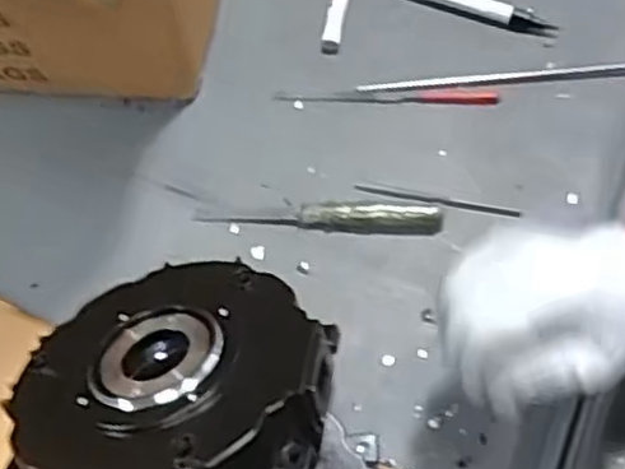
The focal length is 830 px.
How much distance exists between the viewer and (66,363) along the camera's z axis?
0.48 m

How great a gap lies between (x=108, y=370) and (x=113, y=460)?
6.1 centimetres

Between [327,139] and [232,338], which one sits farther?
[327,139]

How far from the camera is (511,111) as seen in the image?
0.63 m

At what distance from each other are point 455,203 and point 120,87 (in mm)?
265

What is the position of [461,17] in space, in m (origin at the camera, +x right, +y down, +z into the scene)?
(0.122, -0.178, 0.670)

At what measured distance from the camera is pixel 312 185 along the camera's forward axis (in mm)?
609

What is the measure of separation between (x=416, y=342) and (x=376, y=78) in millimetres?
217

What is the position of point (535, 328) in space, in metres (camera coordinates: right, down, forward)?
(0.103, 0.043, 0.380)

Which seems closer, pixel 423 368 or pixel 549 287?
pixel 549 287

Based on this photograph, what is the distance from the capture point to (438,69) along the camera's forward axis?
2.118 ft

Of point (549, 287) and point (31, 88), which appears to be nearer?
point (549, 287)

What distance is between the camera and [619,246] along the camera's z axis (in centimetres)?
41.4

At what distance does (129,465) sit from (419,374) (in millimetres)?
209

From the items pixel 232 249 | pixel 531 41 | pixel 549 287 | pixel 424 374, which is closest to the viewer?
pixel 549 287

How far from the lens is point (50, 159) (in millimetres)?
641

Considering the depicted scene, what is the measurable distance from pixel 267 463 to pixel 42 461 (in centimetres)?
11.3

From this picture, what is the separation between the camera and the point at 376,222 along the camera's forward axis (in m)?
0.58

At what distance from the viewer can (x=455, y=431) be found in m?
0.52

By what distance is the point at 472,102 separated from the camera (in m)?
0.63

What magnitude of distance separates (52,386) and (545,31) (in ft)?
1.53

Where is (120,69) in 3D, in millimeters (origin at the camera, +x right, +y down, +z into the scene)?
(-138, -119, 602)

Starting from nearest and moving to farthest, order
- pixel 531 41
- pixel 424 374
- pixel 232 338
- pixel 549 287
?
pixel 549 287, pixel 232 338, pixel 424 374, pixel 531 41
